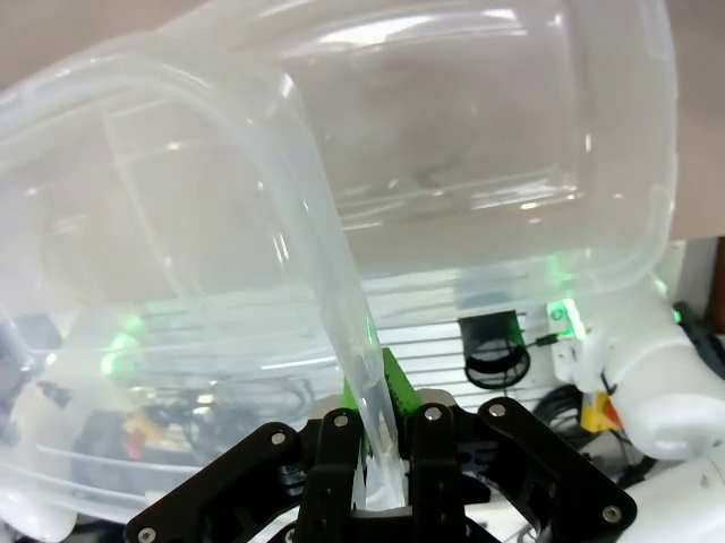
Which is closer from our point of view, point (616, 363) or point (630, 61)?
point (630, 61)

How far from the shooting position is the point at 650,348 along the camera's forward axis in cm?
33.1

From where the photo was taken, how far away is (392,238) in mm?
334

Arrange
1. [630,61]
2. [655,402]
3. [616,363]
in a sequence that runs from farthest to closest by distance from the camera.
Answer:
[616,363]
[655,402]
[630,61]

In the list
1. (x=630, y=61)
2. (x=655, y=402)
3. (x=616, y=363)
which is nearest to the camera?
(x=630, y=61)

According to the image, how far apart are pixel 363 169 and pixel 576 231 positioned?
0.18 meters

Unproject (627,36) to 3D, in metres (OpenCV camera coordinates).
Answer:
(0.197, -0.182, 0.221)

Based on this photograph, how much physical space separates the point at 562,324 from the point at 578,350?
0.140 feet

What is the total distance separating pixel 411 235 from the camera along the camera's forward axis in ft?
1.09

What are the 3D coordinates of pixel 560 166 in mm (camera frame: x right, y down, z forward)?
(153, -88, 286)

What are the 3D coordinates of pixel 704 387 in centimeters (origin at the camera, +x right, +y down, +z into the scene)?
(30.5, 9.6, 26.6)

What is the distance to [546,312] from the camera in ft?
1.65

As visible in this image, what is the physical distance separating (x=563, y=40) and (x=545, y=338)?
1.213 feet

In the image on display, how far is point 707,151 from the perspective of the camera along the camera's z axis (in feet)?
0.83

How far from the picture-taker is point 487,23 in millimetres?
237

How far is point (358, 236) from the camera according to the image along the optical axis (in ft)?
1.10

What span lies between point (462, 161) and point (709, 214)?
0.25m

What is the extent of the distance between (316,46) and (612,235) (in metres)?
0.28

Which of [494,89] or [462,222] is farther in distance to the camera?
[462,222]

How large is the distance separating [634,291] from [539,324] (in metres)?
0.14

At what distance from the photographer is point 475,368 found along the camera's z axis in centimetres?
48.0

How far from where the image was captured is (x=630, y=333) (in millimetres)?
362
